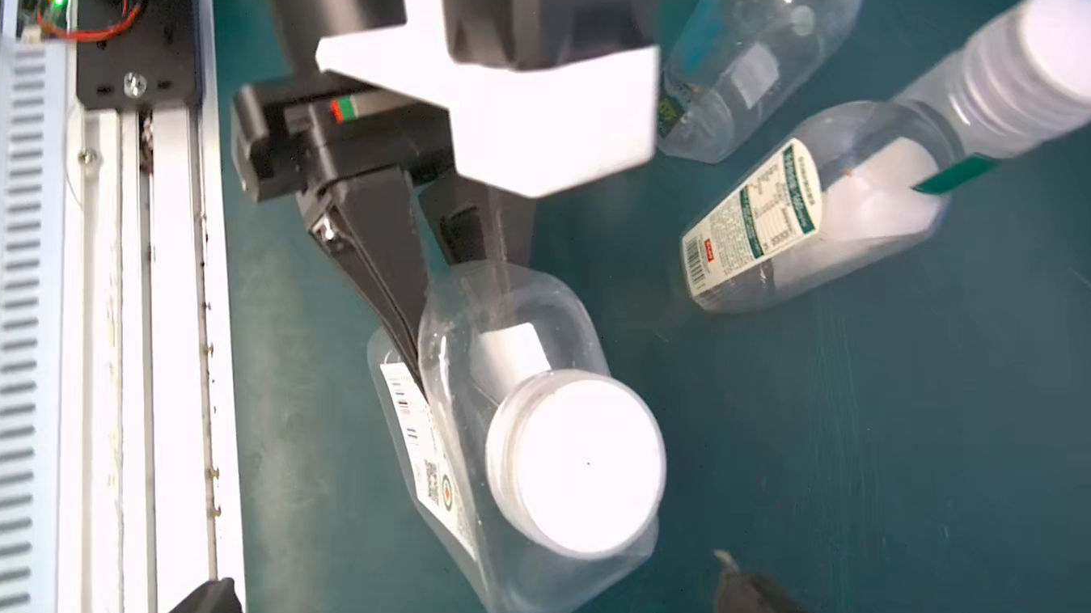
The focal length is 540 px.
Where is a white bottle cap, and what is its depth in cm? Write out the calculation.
Position in the image: (1050, 62)
Opposite edges: (1010, 9), (1081, 125)
Size in pixels = √((1081 - 1010)² + (125 - 9)²) = 136 px
Actual size ≈ 4.1 cm
Distance = focal length × actual size / size in pixels = 540 × 4.1 / 136 = 16.3 cm
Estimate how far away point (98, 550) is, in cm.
28.5
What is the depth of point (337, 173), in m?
0.153
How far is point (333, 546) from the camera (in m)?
0.297
